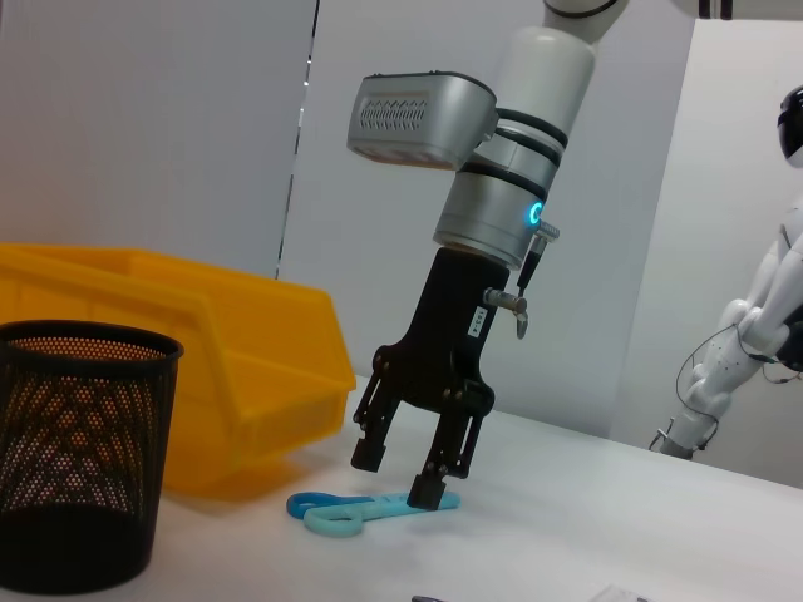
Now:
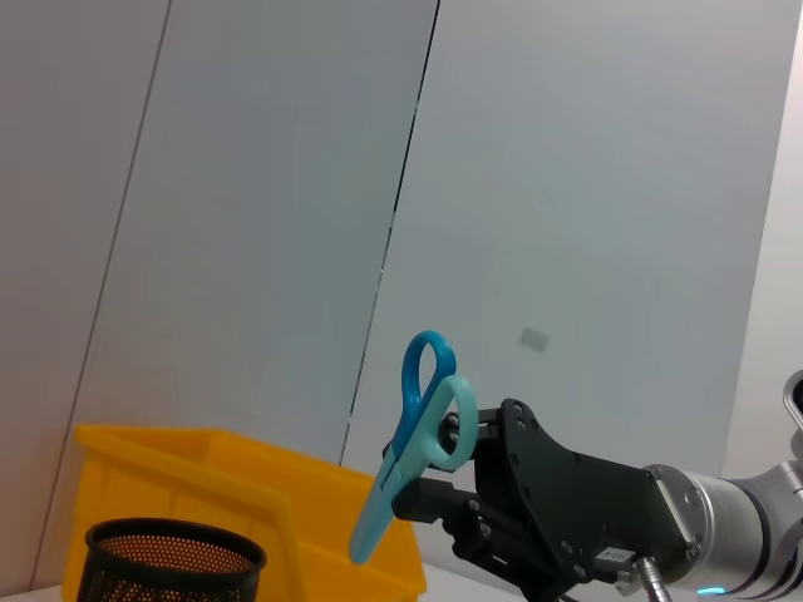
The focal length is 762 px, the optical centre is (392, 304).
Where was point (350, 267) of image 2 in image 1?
[270, 80]
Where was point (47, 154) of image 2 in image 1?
out of view
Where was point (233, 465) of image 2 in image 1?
[157, 282]
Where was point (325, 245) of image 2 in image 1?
[240, 53]
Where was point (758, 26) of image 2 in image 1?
out of view
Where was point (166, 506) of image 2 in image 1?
[84, 316]
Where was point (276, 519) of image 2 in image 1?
[197, 320]
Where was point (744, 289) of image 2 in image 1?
[672, 89]
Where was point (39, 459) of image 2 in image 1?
out of view
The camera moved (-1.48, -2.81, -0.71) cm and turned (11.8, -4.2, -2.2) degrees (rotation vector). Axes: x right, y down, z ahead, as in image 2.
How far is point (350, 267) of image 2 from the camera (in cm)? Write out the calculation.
Same point in image 1: (270, 80)
Lens distortion: small
Corrected for the turn = (270, 80) rotated by (-11.8, 4.2, 2.2) degrees = (336, 241)
Parallax in y = 241 - 267 = -26 px
Pixels from centre = 241 - 304 = -63 px
Depth = (focal length * move down - pixels from centre * move ahead) / parallax = (762 * (-2.81) - (-63) * (-0.71)) / (-26) = (-2141.22 - 44.73) / (-26) = -2185.95 / (-26) = 84.1 cm
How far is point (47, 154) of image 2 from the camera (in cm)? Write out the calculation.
Same point in image 1: out of view, so can't triangulate
Depth by eye: about 49.9 cm
